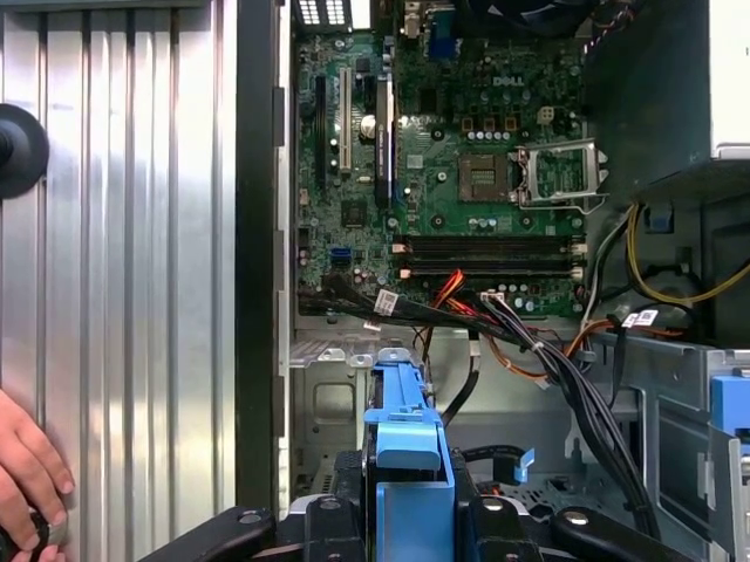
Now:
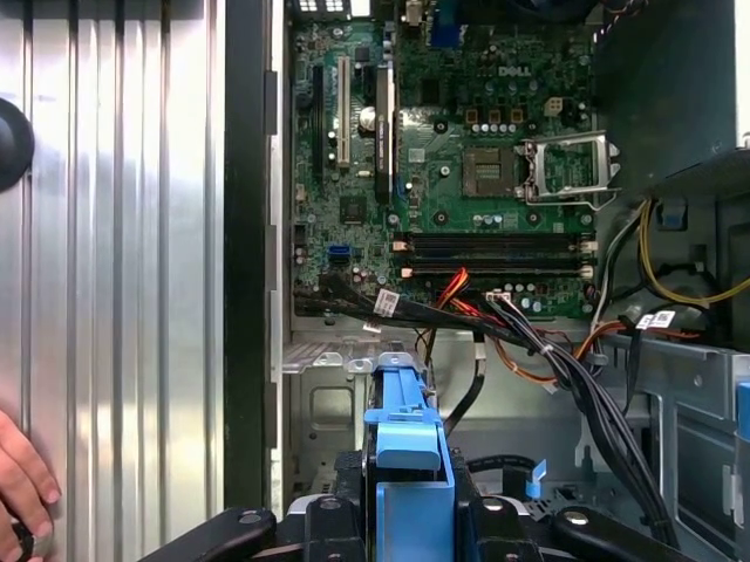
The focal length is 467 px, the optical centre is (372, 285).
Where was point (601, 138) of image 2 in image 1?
[591, 146]
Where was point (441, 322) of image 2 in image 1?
[438, 321]
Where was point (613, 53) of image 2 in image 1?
[602, 65]
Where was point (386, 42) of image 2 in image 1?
[385, 55]
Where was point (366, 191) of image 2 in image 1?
[366, 196]
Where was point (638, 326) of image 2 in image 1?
[623, 324]
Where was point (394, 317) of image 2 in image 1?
[393, 316]
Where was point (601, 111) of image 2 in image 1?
[591, 120]
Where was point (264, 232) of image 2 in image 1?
[272, 237]
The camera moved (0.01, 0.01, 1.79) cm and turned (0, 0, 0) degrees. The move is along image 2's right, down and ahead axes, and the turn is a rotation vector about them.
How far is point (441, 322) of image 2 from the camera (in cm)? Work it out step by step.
In image 1: (438, 321)
Lens distortion: small
Corrected for the turn = (438, 321) rotated by (0, 0, 0) degrees = (438, 321)
Disparity in x = 438 - 441 = -3 px, too small to triangulate
Depth ≈ 30.7 cm
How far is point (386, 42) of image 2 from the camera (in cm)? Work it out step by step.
In image 1: (385, 55)
Lens distortion: small
Corrected for the turn = (385, 55) rotated by (0, 0, 0) degrees = (385, 55)
Disparity in y = 55 - 42 = 13 px
Pixels from centre = 55 - 285 = -230 px
Depth = (focal length · move down - pixels from centre · move ahead) / disparity = (467 · 0.01 - (-230) · 1.79) / 13 = (4.67 - (-411.7)) / 13 = 416.37 / 13 = 32.0 cm
